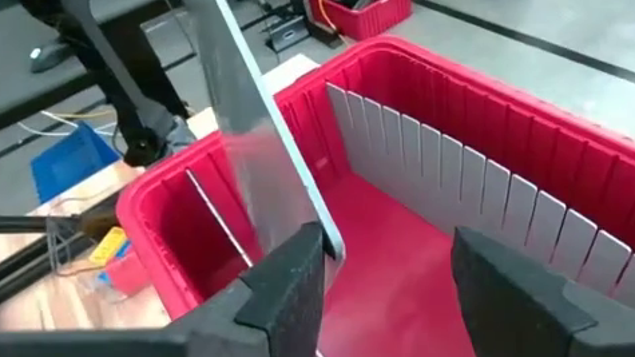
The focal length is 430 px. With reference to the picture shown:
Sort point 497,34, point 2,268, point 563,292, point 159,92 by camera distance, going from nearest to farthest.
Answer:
point 563,292 → point 2,268 → point 159,92 → point 497,34

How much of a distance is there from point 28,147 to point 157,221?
8.285ft

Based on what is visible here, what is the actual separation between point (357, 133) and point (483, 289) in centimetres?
54.7

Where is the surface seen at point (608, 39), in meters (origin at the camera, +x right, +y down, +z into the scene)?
(1.443, -0.688, 2.012)

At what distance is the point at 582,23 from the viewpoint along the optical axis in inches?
84.36

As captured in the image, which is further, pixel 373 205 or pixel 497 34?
pixel 497 34

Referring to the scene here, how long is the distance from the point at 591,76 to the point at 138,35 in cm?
187.3

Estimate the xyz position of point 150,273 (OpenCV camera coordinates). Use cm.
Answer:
(-15.9, 9.1, 43.1)

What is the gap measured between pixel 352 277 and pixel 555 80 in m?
1.774

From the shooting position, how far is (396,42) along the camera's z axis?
59.0 cm

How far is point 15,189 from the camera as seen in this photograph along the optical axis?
233.6 centimetres

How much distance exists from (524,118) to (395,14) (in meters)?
2.228

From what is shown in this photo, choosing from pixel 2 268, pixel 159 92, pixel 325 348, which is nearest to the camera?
pixel 325 348

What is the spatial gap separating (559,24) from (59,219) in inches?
94.27

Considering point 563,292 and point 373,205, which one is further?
point 373,205

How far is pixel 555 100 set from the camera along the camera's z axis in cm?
182.3

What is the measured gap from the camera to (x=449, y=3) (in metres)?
2.547

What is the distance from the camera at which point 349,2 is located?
2553mm

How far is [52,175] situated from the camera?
1391 mm

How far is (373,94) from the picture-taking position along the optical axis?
2.098 feet

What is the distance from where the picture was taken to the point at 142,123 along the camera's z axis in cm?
71.7

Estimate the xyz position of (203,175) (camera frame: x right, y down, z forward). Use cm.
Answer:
(-14.1, -0.4, 55.7)
